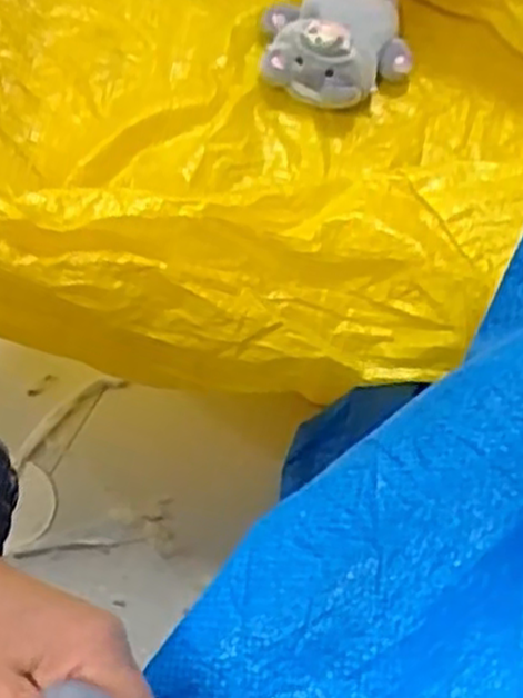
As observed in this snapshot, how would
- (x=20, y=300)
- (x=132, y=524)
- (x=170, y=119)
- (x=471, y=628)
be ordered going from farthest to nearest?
1. (x=170, y=119)
2. (x=132, y=524)
3. (x=20, y=300)
4. (x=471, y=628)

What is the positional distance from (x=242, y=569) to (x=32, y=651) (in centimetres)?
9.4

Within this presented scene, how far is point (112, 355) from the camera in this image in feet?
2.248

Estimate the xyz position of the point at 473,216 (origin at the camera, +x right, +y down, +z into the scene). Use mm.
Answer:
(180, -113, 771)

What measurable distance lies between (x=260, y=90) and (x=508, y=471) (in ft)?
2.623

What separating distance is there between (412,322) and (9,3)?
65.9cm

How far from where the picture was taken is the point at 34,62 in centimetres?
102.1

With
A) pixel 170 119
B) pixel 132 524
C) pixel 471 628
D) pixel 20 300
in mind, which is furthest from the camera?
pixel 170 119

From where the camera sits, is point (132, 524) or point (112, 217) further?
point (132, 524)

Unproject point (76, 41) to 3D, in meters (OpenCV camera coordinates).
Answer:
(-0.224, -0.366, 1.040)

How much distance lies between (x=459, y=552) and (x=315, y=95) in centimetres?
79.9

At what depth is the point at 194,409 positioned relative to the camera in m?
0.873

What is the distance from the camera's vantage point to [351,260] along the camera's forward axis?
0.697m

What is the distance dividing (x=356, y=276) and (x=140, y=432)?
0.291 m

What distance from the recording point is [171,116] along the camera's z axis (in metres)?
0.983

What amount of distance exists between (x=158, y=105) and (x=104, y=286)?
0.406m

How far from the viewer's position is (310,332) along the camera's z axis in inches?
27.26

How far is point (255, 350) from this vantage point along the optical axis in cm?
67.8

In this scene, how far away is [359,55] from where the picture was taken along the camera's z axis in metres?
1.022

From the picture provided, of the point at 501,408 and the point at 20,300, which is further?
the point at 20,300

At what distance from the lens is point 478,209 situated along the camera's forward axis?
0.776 meters

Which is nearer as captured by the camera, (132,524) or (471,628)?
(471,628)

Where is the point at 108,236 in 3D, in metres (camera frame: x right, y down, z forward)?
(-0.120, -0.087, 0.667)
